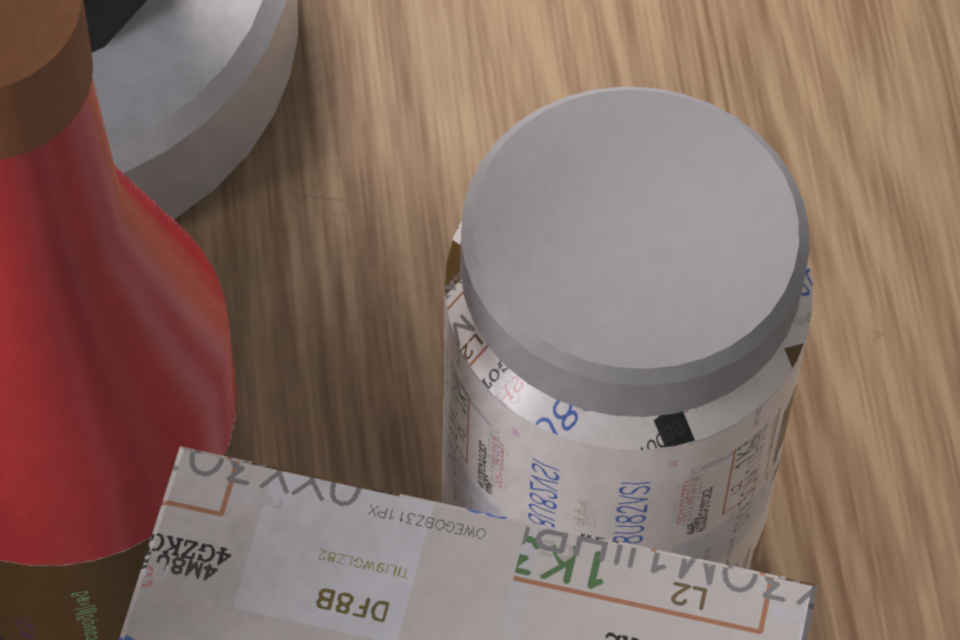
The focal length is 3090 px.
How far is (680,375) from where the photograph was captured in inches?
19.79

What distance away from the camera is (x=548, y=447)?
0.52 m

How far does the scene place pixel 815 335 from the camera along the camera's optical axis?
0.66m

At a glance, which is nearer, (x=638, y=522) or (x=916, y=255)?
(x=638, y=522)

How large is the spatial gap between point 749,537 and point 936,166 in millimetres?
139

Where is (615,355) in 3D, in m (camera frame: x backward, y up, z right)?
(-0.503, -0.006, 0.022)

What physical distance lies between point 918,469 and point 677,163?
148mm

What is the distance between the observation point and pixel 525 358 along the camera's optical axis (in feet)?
1.67

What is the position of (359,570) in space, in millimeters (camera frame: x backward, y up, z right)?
(-421, -34, -16)

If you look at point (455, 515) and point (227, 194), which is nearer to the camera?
point (455, 515)

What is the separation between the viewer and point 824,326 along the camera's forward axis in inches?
26.05

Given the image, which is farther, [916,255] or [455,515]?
[916,255]

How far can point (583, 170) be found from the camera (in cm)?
52.0

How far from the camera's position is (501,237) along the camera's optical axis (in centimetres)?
51.4

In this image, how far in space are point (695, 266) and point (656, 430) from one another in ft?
0.09

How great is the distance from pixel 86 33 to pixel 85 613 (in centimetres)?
13.2

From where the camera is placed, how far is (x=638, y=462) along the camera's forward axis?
0.52m
